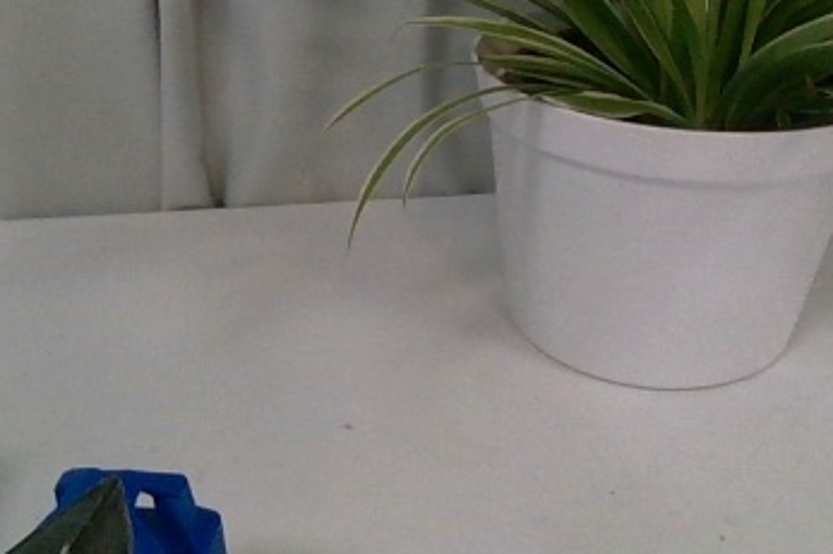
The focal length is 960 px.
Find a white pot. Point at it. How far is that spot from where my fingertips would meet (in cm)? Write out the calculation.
Where the fingertips would meet: pixel (505, 501), depth ≈ 10.0 cm
White pot: pixel (670, 236), depth ≈ 37.9 cm
Ahead = object depth - fingertip depth = 37.9 - 10.0 = 27.9 cm
Right of the fingertips ≈ 8.7 cm
Down from the fingertips ≈ -4.3 cm
Straight-line distance = √(ahead² + right² + down²) = √(27.9² + 8.7² + (-4.3)²) = 29.5 cm
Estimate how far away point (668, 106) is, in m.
0.40
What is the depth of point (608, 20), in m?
0.40
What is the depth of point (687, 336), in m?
0.41
